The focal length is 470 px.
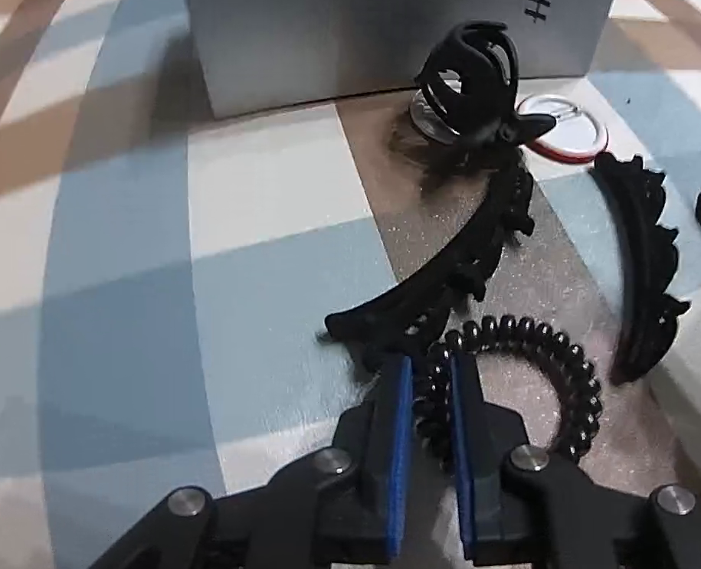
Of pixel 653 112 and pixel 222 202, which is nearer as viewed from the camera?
pixel 222 202

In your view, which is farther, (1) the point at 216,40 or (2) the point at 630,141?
(2) the point at 630,141

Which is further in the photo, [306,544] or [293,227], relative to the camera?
[293,227]

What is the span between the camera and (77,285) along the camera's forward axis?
15.1 centimetres

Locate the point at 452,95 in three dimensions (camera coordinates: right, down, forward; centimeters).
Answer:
(3.3, -6.4, 14.8)

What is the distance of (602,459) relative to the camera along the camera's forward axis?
0.371ft

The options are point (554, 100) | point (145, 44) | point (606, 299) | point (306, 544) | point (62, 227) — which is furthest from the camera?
point (145, 44)

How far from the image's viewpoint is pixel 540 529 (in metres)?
0.06

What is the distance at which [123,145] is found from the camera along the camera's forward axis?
18.6 cm

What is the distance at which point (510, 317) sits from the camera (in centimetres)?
13.4

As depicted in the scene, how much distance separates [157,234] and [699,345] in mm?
194

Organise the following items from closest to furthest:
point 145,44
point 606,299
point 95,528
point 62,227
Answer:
point 95,528
point 606,299
point 62,227
point 145,44

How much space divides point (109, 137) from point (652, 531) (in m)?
0.23

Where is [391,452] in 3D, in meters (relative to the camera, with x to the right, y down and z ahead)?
(0.007, 0.031, 0.083)

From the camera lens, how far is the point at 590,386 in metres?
0.12

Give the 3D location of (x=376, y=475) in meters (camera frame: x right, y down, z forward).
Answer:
(0.004, 0.033, 0.077)

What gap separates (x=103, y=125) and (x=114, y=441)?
0.15m

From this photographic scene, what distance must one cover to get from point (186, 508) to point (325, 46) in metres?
0.16

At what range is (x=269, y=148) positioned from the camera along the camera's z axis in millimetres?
178

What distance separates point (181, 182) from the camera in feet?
0.56

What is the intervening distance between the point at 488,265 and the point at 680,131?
0.462ft

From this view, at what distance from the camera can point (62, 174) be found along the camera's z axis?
179 mm

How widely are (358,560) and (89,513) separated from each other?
0.303 feet
